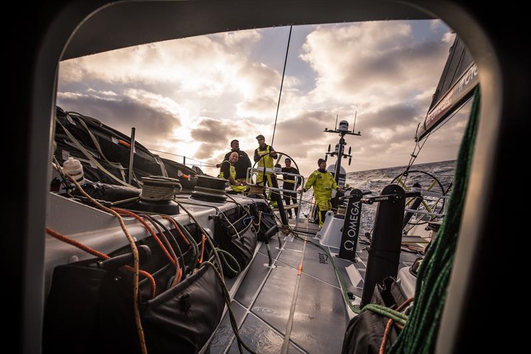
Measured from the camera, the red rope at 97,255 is 123.3cm away.
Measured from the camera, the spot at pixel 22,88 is 81.9cm away.
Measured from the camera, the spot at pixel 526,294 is 72.5cm away.
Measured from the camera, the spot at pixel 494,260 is 73.3cm away.
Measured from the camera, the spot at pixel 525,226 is 71.9cm away.
